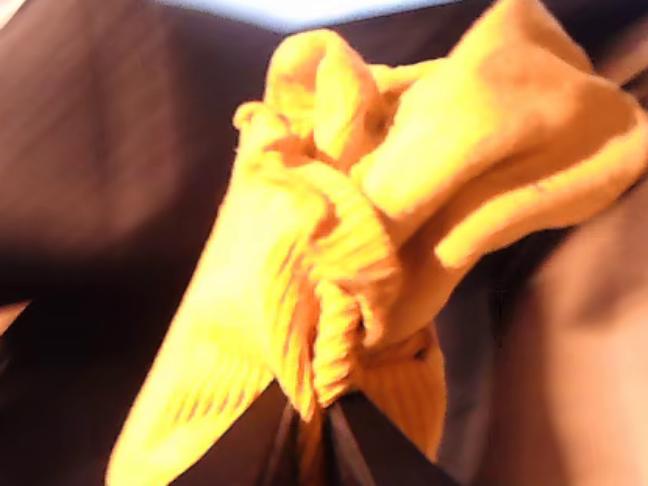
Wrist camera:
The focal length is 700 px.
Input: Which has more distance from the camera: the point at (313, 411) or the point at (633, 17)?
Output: The point at (633, 17).
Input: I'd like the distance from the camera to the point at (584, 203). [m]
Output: ~0.130 m.
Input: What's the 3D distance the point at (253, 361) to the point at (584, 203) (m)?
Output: ~0.066 m.
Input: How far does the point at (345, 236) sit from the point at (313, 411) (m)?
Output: ~0.029 m.
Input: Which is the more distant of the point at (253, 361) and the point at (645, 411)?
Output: The point at (645, 411).
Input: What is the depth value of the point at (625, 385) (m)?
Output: ~0.397 m.
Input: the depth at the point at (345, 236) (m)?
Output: ~0.115 m.
